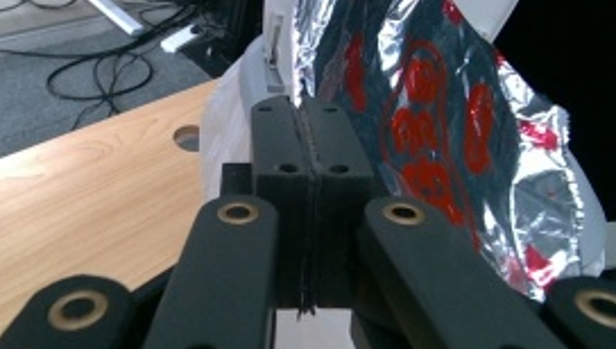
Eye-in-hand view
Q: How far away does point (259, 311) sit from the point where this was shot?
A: Point (259, 311) lies at roughly 5.9cm from the camera.
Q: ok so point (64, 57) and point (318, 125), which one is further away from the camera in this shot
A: Of the pair point (64, 57) and point (318, 125), the one farther out is point (64, 57).
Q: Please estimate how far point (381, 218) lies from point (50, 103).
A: Measured point to point, point (381, 218) and point (50, 103) are 161.4cm apart.
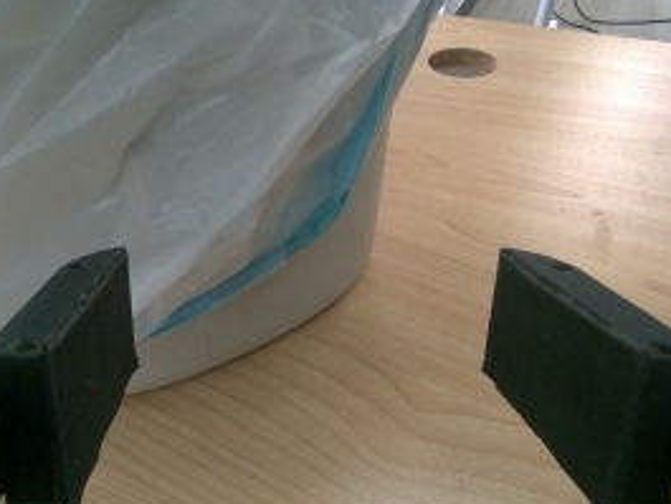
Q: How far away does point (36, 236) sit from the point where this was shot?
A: Point (36, 236) lies at roughly 13.5cm from the camera.
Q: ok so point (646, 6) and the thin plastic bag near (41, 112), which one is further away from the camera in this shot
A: Of the pair point (646, 6) and the thin plastic bag near (41, 112), the one farther out is point (646, 6).
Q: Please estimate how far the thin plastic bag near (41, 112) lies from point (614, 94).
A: Measured point to point, the thin plastic bag near (41, 112) and point (614, 94) are 37.6cm apart.
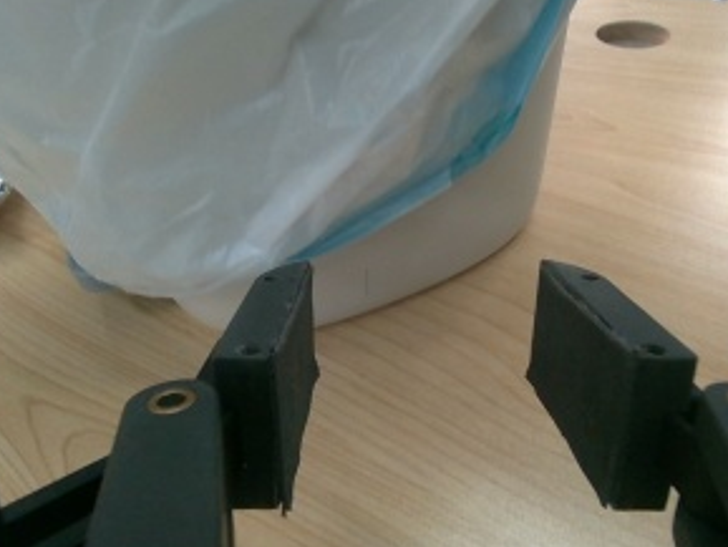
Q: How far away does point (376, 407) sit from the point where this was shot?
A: Point (376, 407) lies at roughly 19.5cm from the camera.
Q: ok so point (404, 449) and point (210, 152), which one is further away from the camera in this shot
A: Of the pair point (404, 449) and point (210, 152), the one farther out is point (404, 449).
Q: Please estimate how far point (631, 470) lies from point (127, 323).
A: Measured point to point, point (631, 470) and point (127, 323) are 21.4cm apart.
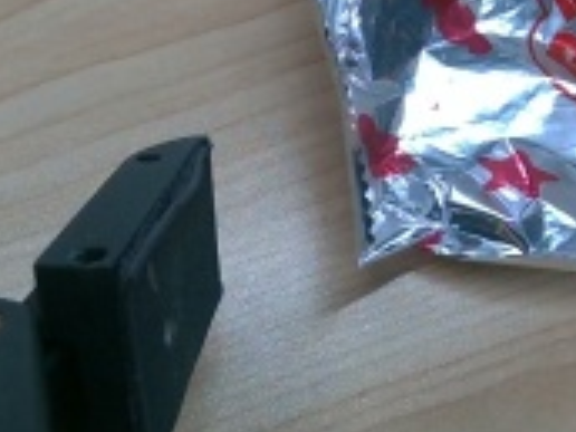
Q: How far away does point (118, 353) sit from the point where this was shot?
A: Point (118, 353) lies at roughly 7.4cm from the camera.
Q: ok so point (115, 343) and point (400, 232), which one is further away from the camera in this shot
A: Of the pair point (115, 343) and point (400, 232), the one farther out is point (400, 232).
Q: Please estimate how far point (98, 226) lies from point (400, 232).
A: Measured point to point, point (98, 226) and point (400, 232) are 6.0cm apart.
